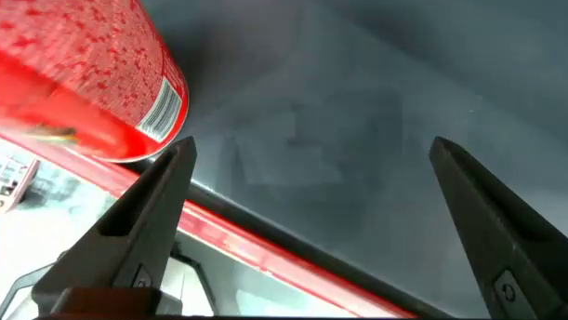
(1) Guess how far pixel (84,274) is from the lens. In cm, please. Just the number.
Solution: 7.0
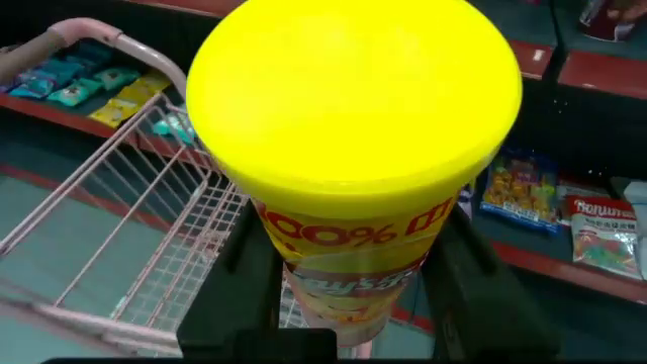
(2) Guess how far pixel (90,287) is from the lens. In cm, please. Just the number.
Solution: 106.0
